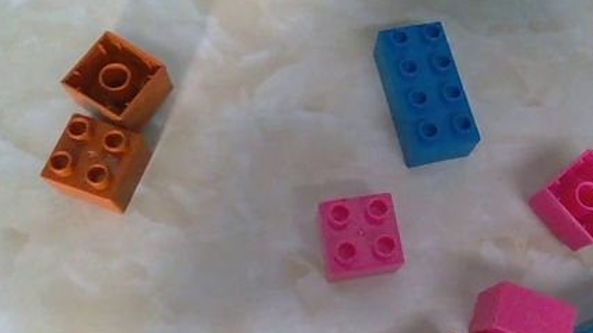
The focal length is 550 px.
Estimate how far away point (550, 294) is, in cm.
25.0
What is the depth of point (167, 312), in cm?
23.2
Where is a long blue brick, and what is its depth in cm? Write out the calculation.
Location: (425, 91)
Opposite edges: (405, 25), (446, 159)
Apparent span = √((446 − 405)² + (159 − 25)²) = 140 px
Physical span ≈ 6.6 cm
Distance from the camera = focal length × physical span / apparent span = 550 × 6.6 / 140 = 25.9 cm
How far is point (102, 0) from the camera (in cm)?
27.1
